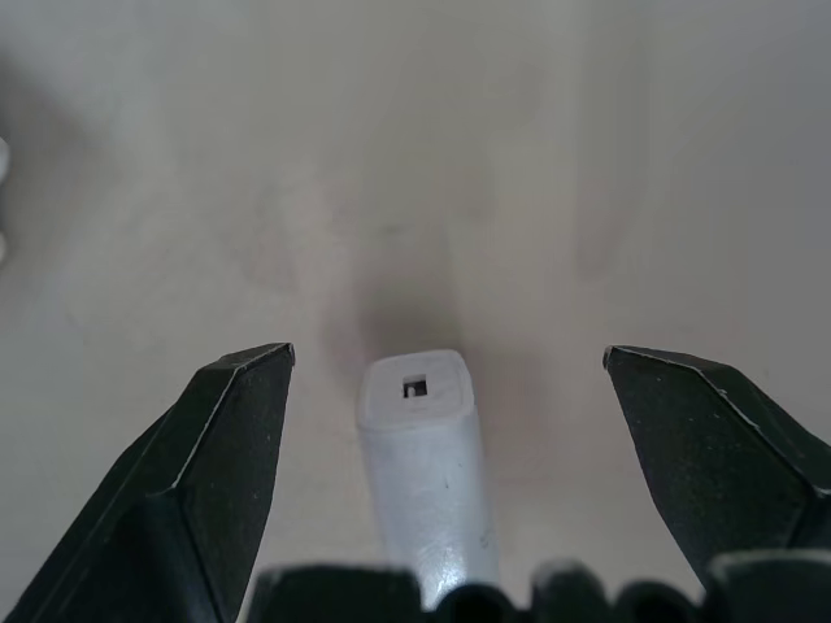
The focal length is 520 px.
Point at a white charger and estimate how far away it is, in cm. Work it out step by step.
Pixel: (417, 408)
Opposite edges: (370, 490), (483, 469)
Size in pixels = sqrt((483 - 370)^2 + (490 - 469)^2) = 115 px
True size ≈ 2.3 cm
Distance = focal length * true size / size in pixels = 520 * 2.3 / 115 = 10.4 cm
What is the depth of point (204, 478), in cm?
6.4
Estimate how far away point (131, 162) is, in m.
0.11
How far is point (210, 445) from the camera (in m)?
0.07
